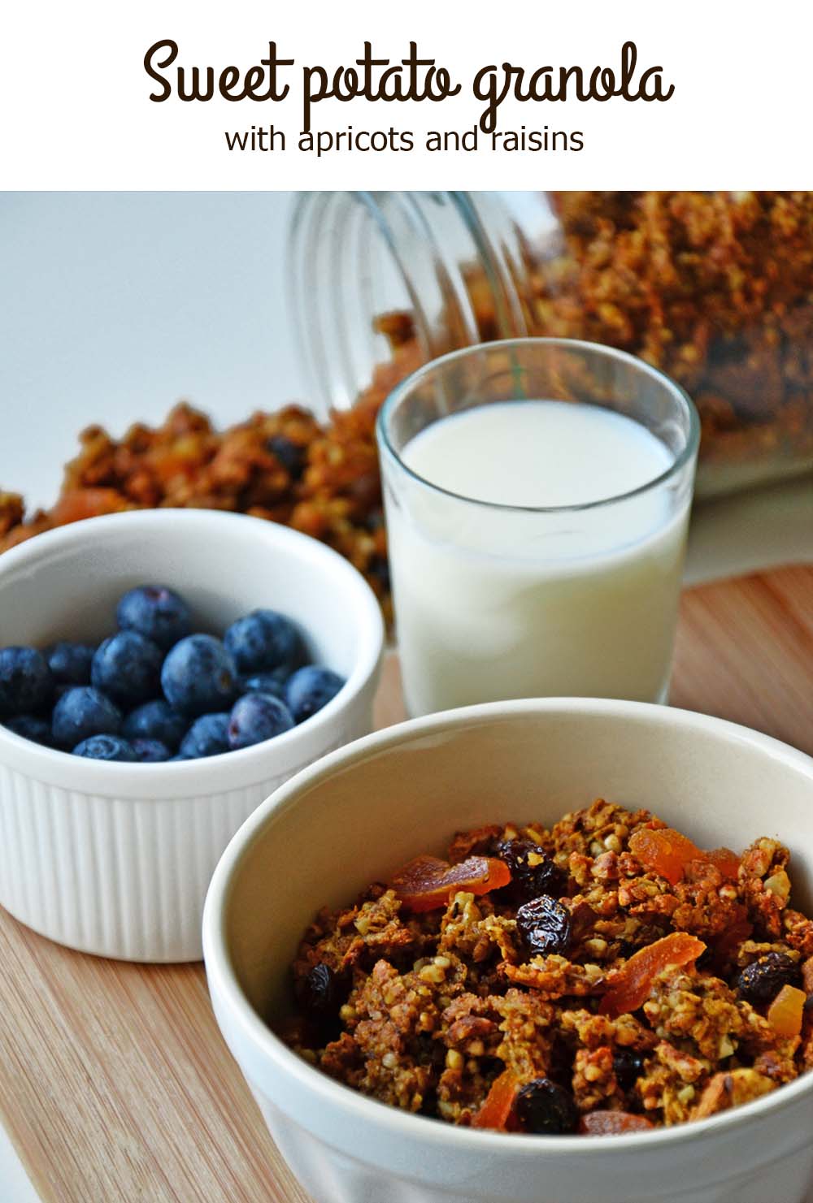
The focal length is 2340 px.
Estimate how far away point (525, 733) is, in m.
0.457
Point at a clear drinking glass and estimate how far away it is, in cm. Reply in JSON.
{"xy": [536, 555], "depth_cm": 49.8}
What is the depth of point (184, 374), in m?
0.640
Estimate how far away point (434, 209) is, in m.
0.594
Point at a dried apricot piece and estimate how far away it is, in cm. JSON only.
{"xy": [447, 880], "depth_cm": 44.1}
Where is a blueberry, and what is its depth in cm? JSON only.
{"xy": [265, 642], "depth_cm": 50.5}
